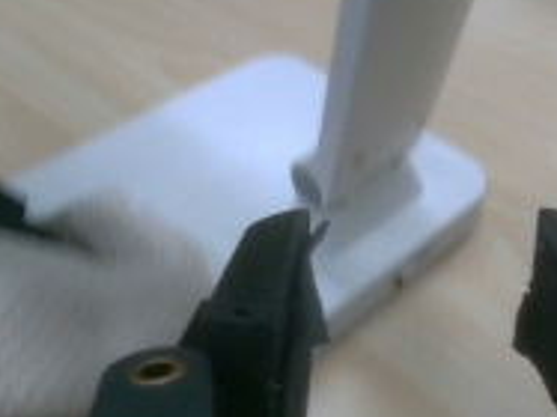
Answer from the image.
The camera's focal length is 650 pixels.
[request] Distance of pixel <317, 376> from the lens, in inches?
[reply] 7.4
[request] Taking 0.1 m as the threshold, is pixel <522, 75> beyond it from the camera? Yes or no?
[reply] yes
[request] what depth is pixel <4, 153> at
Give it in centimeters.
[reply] 26.9
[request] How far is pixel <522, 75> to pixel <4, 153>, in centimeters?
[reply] 21.7
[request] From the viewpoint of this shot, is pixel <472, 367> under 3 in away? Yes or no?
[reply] no
